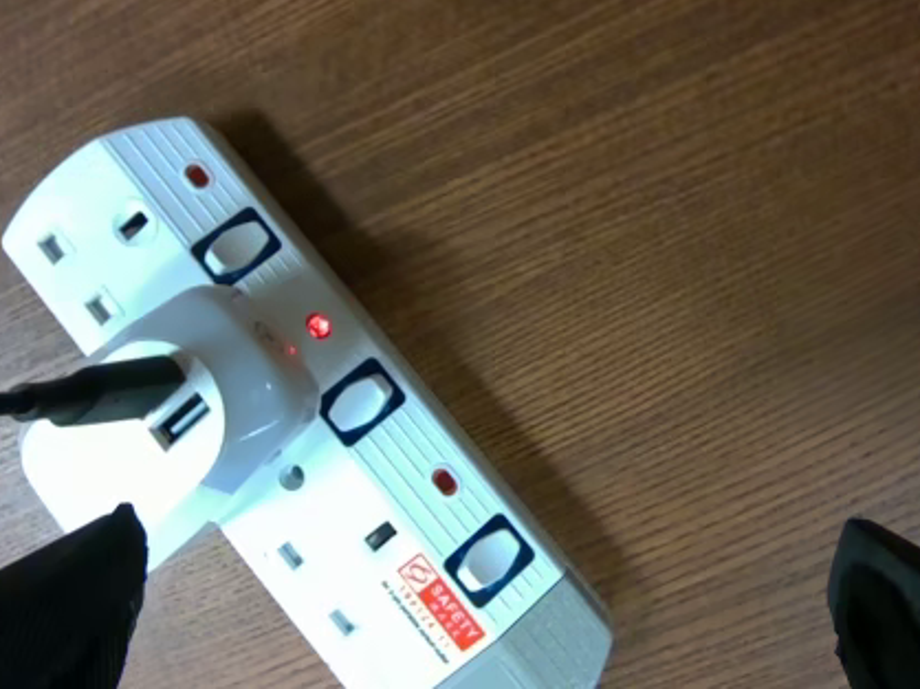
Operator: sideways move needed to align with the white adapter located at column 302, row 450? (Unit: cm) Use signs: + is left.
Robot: +5.0
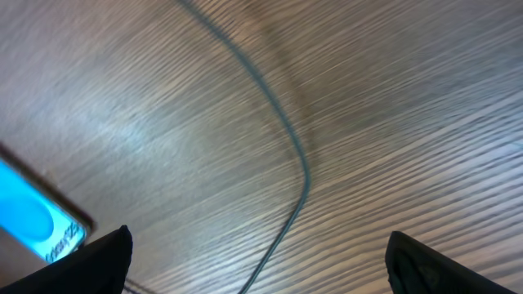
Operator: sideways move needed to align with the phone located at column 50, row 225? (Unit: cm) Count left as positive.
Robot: +19.4
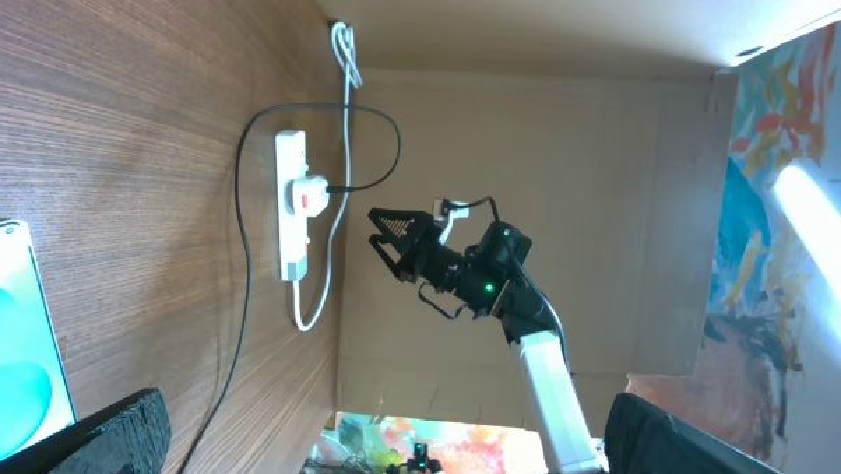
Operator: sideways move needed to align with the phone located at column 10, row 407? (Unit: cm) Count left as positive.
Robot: +19.8
